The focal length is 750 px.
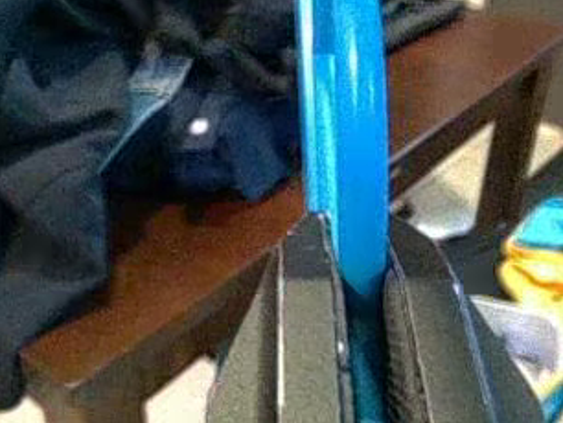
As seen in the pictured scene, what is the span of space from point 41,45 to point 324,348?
1.410ft

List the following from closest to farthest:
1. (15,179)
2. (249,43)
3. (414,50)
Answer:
(15,179) < (249,43) < (414,50)

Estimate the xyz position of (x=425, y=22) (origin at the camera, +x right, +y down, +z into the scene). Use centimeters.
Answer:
(15.7, -20.5, 79.4)

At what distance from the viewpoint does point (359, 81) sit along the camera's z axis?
0.08m

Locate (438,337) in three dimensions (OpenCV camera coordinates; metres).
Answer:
(0.016, 0.013, 0.079)

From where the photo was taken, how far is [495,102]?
717mm

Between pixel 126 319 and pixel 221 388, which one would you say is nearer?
pixel 221 388

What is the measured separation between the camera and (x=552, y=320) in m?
0.46

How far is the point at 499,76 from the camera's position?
71.4 cm

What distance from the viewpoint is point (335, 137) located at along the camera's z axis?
83 millimetres

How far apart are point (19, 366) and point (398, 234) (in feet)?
1.15

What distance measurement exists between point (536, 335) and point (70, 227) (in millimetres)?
286

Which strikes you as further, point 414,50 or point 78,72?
point 414,50

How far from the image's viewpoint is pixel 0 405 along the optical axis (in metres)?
0.41

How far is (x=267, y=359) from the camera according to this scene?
0.08m

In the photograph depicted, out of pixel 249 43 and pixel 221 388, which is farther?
pixel 249 43

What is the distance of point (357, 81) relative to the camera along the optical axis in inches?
3.20

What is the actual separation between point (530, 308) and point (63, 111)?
1.034 ft

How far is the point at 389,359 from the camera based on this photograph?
0.09 m

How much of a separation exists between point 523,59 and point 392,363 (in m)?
0.73

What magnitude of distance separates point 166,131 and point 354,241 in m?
0.41

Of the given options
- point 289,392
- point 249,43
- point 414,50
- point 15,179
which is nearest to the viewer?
point 289,392

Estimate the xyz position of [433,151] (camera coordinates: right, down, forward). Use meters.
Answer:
(0.130, -0.052, 0.636)
